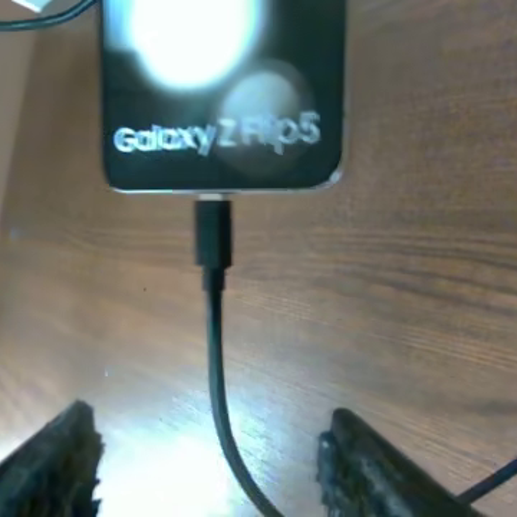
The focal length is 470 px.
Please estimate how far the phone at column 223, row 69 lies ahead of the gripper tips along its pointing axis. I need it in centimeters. Approx. 5.4 centimeters
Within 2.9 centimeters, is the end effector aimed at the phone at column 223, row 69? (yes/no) No
